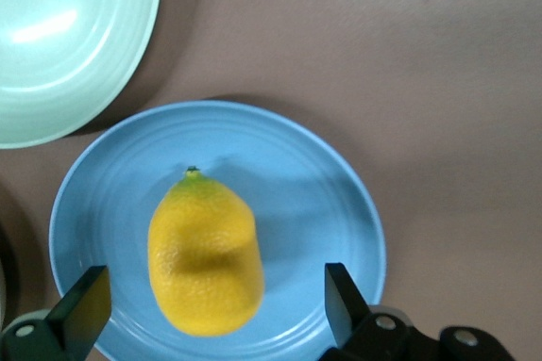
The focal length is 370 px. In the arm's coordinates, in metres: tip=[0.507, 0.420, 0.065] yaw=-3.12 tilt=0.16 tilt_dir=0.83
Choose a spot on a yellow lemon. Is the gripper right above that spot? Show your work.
Yellow lemon: pixel (207, 254)
Where the gripper would land: (219, 263)
Offset right in the picture ≈ -0.006 m
Offset up in the picture ≈ 0.004 m
Picture right, in the arm's axes = (cos(yaw), sin(yaw)) = (cos(-3.12), sin(-3.12)) = (-1.000, -0.022)
Picture up, in the arm's axes = (-sin(yaw), cos(yaw)) = (0.022, -1.000)
Move = offset right × picture right + offset up × picture up = -0.006 × (-1.000, -0.022) + 0.004 × (0.022, -1.000) = (0.006, -0.004) m
New position = tip + move = (0.507, 0.420) + (0.006, -0.004) = (0.513, 0.416) m
Length of the move = √(0.006² + (-0.004)²) = 0.007 m
Lined up (within 0.02 m)? 0.007 < 0.02, so yes
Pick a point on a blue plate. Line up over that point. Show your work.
Blue plate: pixel (314, 192)
Where the gripper would land: (219, 263)
Offset right in the picture ≈ 0.047 m
Offset up in the picture ≈ 0.014 m
Picture right, in the arm's axes = (cos(yaw), sin(yaw)) = (cos(-3.12), sin(-3.12)) = (-1.000, -0.022)
Picture up, in the arm's axes = (-sin(yaw), cos(yaw)) = (0.022, -1.000)
Move = offset right × picture right + offset up × picture up = 0.047 × (-1.000, -0.022) + 0.014 × (0.022, -1.000) = (-0.047, -0.015) m
New position = tip + move = (0.507, 0.420) + (-0.047, -0.015) = (0.460, 0.405) m
Length of the move = √((-0.047)² + (-0.015)²) = 0.049 m
Lined up before moving (within 0.02 m)? 0.049 ≥ 0.02, so no
